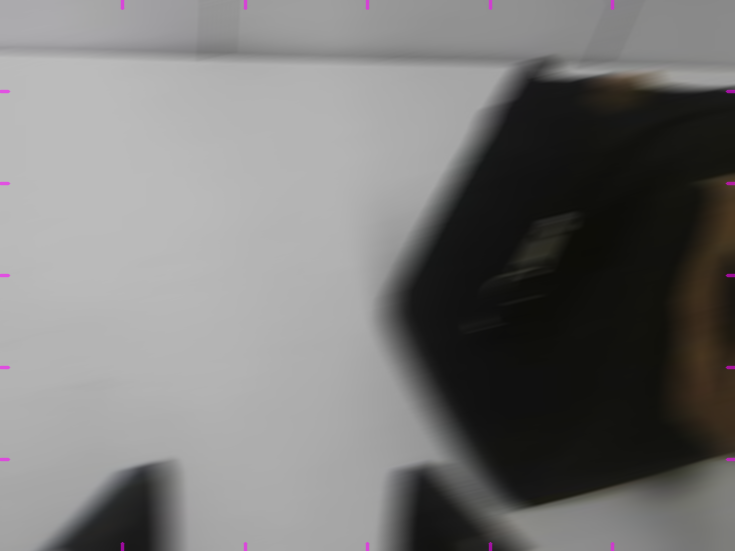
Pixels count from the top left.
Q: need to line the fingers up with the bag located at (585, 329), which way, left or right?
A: right
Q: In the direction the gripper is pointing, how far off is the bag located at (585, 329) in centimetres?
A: 19.2
